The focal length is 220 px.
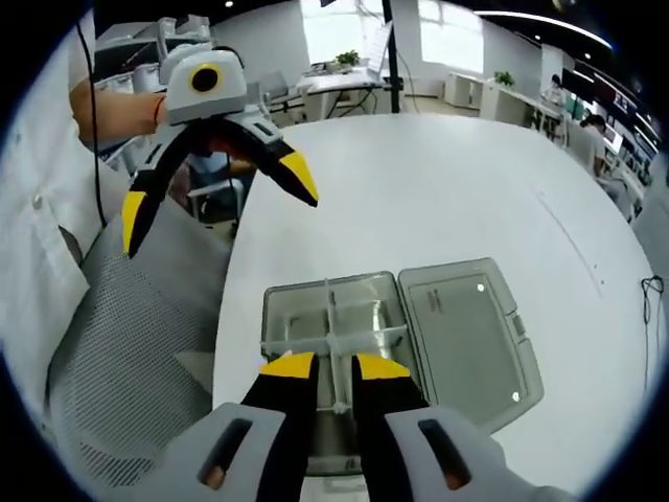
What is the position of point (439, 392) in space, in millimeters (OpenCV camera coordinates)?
(81, 106, 133)

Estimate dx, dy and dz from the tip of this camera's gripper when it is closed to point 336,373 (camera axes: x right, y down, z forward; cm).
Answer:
(-0.3, 3.9, 4.5)

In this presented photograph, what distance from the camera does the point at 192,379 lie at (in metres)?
0.186

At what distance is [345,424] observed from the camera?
148mm

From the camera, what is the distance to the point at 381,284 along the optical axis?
0.623 ft

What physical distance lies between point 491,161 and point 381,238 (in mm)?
376

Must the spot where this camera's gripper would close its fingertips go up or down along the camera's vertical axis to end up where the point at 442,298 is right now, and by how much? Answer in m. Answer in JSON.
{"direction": "up", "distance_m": 0.022}

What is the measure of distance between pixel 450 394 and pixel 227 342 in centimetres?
22.3

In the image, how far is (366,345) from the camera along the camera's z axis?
7.06 inches

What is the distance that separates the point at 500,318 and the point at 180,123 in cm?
35.1

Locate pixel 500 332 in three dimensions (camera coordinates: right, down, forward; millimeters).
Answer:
(153, 71, 154)

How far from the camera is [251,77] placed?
258.9 cm

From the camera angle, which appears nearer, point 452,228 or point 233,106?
point 233,106

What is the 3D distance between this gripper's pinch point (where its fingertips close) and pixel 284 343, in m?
0.050

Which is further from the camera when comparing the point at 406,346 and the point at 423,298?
the point at 423,298

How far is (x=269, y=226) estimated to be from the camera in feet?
1.038

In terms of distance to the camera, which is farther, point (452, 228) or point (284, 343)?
point (452, 228)

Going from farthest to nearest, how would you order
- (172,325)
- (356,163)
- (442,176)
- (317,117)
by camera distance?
(317,117) → (356,163) → (442,176) → (172,325)

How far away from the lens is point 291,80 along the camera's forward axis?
307.7cm

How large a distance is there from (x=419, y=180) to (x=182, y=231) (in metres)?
0.373

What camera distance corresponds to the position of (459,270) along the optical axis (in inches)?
7.73

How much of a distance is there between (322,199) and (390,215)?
111 mm

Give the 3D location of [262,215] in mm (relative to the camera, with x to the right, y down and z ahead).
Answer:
(-115, -63, 335)

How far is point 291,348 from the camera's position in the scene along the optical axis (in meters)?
0.159

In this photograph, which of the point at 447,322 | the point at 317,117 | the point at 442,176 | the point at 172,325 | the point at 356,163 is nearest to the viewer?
the point at 447,322

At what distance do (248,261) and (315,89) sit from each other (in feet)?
2.158

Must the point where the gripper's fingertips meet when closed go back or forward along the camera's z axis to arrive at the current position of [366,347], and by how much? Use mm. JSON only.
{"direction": "forward", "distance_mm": 58}
